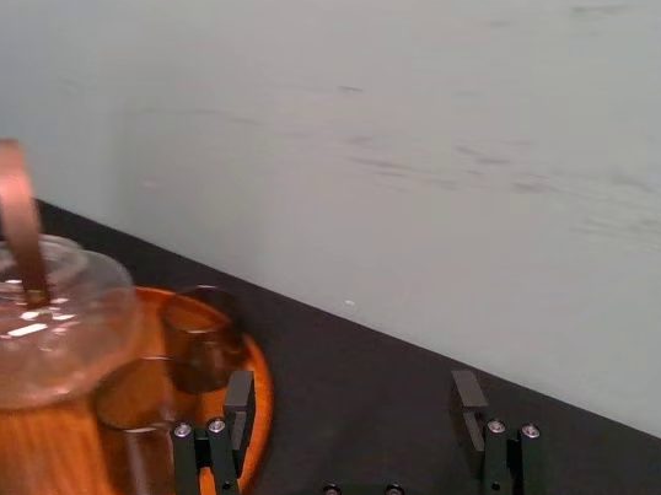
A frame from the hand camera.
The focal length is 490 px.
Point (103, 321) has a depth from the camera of 15 inches.
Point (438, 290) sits 17 inches from the camera.
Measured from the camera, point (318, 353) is 17 inches away.
